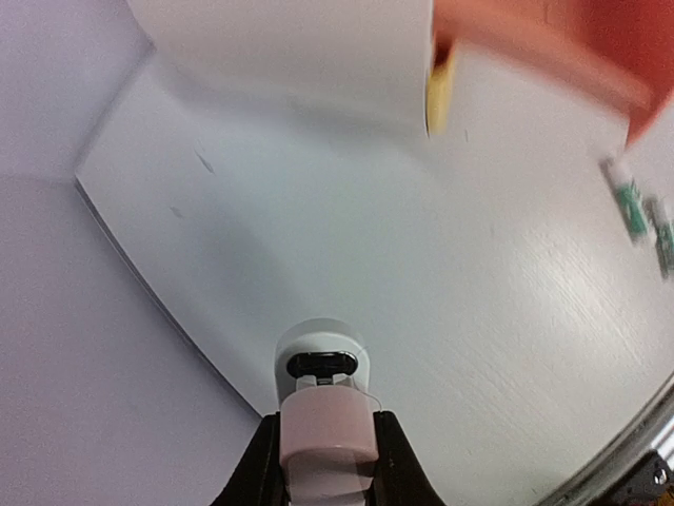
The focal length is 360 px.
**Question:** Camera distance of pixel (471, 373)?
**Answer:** Pixel (471, 373) is at a depth of 29.6 cm.

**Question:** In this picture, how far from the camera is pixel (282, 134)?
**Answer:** Along the camera's viewing axis, pixel (282, 134) is 34.2 cm out.

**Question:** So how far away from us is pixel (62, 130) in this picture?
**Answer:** From the viewpoint of this photo, pixel (62, 130) is 37.7 cm away.

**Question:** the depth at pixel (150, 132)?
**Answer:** Pixel (150, 132) is at a depth of 39.0 cm.

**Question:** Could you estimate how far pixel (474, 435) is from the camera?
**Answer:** From the viewpoint of this photo, pixel (474, 435) is 29.4 cm away.

